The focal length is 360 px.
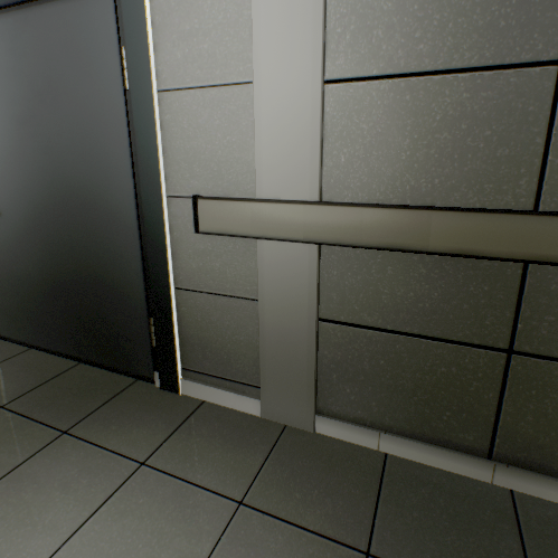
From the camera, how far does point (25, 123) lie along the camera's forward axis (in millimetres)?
2029

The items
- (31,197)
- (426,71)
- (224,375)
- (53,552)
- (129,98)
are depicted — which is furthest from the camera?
(31,197)

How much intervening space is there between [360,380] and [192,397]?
3.26 feet

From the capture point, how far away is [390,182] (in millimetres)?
1358

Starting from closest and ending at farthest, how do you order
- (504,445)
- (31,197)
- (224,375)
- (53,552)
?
(53,552) < (504,445) < (224,375) < (31,197)

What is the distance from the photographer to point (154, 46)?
5.19 feet

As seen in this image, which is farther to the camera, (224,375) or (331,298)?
(224,375)

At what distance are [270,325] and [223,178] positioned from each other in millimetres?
734

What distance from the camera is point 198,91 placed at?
61.5 inches

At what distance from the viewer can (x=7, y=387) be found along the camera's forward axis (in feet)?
7.31

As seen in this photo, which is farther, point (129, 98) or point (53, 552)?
point (129, 98)

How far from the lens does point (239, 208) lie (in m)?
1.59

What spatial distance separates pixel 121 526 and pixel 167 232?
1236 millimetres

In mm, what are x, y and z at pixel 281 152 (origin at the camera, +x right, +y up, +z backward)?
(12, 533, -1468)

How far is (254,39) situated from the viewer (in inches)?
54.0

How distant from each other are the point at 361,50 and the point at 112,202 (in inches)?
56.9

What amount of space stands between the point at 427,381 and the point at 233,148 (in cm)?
132

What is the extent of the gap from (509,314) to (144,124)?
5.84 feet

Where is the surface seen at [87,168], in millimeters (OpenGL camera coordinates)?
(-1035, 607, -1935)

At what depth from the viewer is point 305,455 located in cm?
170

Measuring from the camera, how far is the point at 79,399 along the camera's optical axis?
6.92 ft

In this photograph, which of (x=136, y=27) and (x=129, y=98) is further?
(x=129, y=98)

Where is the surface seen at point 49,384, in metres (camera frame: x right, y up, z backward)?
(-1.39, -0.63, -2.25)
